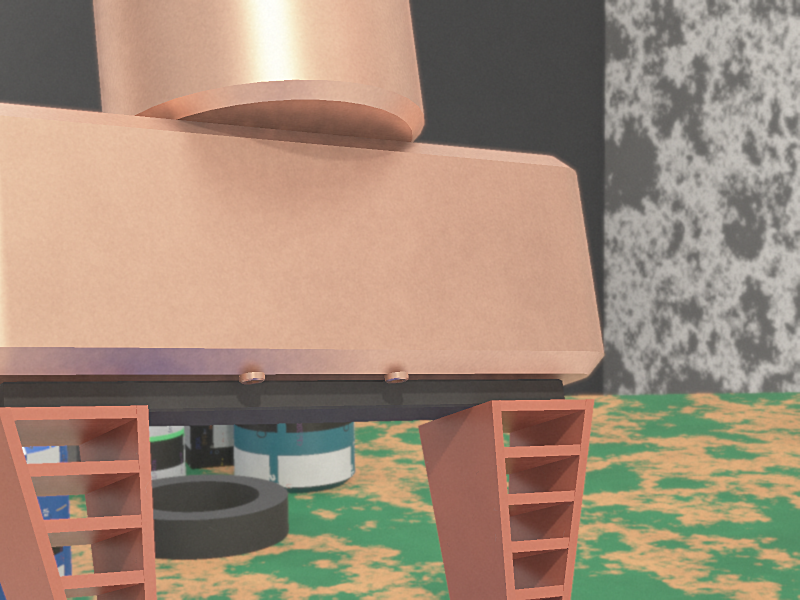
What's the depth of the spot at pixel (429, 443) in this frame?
36.0 centimeters

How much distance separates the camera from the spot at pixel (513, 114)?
458.8 centimeters

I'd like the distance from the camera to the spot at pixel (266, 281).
31.3 centimeters

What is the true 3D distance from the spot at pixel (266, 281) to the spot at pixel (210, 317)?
1.5 centimeters

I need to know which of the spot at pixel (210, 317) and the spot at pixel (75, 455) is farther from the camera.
the spot at pixel (75, 455)

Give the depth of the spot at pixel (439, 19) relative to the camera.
442.6 centimeters

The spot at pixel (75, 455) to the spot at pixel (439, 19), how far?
342.0 centimeters

